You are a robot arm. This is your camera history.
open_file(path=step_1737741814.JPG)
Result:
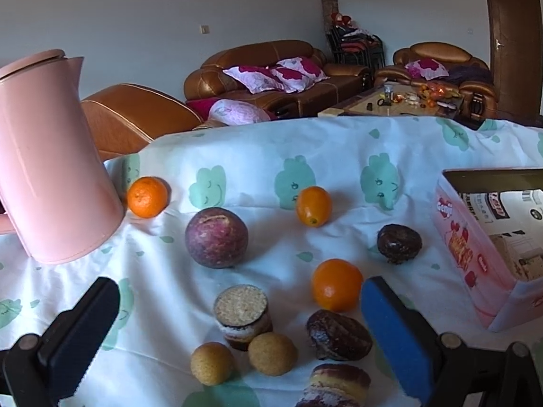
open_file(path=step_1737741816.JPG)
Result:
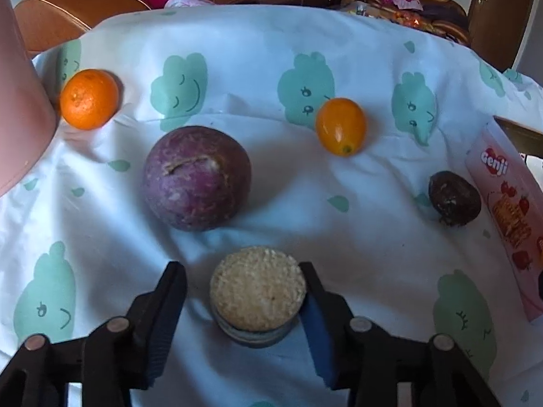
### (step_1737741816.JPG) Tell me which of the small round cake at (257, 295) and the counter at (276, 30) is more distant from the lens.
counter

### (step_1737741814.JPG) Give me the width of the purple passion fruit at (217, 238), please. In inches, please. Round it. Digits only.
2

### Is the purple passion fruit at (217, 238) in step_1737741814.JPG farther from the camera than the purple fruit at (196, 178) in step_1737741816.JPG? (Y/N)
Y

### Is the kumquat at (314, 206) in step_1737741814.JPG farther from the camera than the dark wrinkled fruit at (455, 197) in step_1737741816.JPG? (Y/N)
Y

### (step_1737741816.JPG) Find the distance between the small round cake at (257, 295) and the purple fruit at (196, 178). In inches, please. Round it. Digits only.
2

